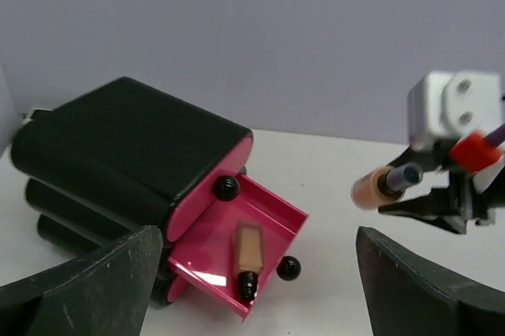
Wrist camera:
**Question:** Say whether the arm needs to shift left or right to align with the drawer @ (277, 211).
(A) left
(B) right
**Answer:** B

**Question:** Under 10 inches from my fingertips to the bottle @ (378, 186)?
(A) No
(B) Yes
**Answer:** B

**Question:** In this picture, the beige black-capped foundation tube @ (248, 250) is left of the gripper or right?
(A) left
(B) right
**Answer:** A

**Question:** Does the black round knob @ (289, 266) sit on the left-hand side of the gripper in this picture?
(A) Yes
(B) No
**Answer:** B

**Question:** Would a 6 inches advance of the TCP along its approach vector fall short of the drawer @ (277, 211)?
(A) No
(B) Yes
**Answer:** B

